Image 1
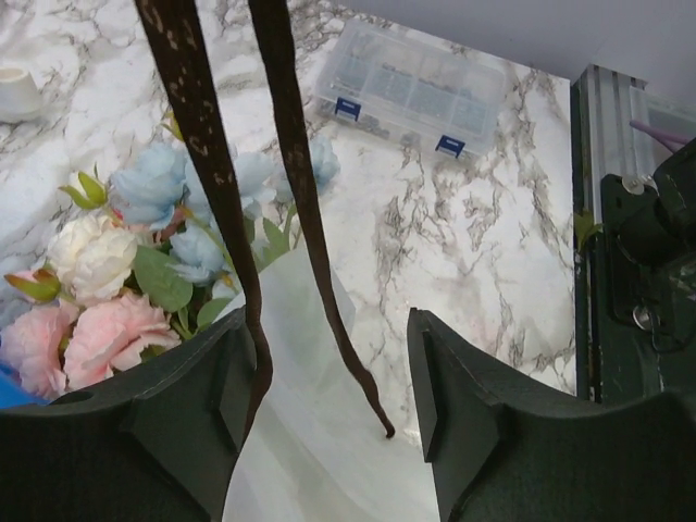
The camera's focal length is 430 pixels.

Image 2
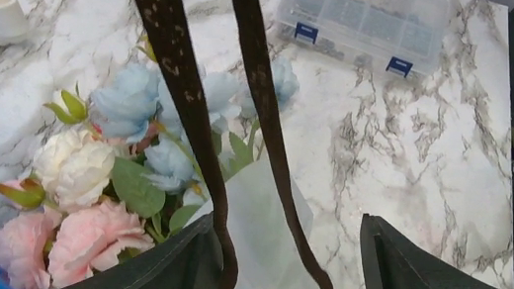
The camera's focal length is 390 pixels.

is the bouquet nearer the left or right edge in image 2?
left
